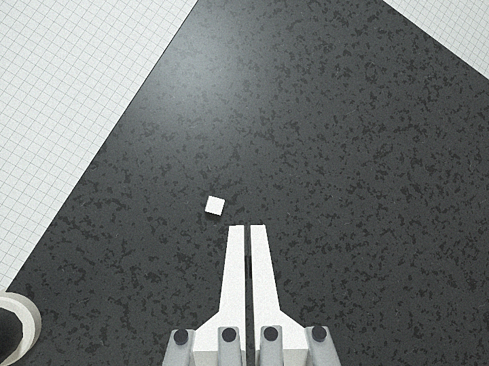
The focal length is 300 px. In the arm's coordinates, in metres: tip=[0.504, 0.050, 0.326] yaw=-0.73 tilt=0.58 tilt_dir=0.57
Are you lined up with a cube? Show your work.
Cube: at (214, 205)
Spot straight below the gripper: (213, 207)
Gap right in the image: about 0.002 m
Gap up in the image: about 0.002 m
Image right, in the arm's axes = (cos(yaw), sin(yaw)) = (cos(-0.73), sin(-0.73)) = (0.745, -0.667)
Image up, in the arm's axes = (-sin(yaw), cos(yaw)) = (0.667, 0.745)
Move = gap right * image right + gap up * image up = 0.002 * (0.745, -0.667) + 0.002 * (0.667, 0.745) = (0.003, 0.000) m
Target = tip + move = (0.504, 0.050) + (0.003, 0.000) = (0.507, 0.050) m
Length of the move = sqrt(0.003^2 + 0.000^2) = 0.003 m
Lined up (within 0.02 m)? 0.003 < 0.02, so yes
